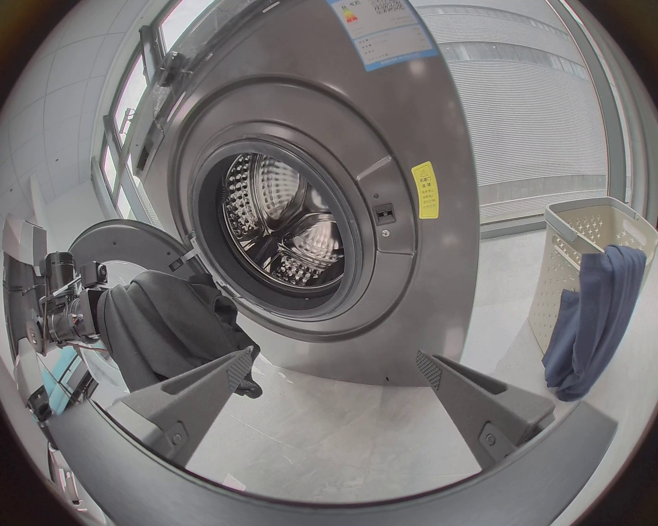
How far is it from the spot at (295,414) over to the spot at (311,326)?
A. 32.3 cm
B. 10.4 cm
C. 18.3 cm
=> A.
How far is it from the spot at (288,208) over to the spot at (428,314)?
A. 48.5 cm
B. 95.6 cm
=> A.
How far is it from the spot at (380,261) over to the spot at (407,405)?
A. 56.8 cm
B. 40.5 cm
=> B.
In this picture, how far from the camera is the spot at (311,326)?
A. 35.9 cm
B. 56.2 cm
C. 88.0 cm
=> A.
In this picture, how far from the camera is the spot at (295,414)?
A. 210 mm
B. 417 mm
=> B.
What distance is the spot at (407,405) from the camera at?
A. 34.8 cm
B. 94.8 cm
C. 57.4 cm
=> A.
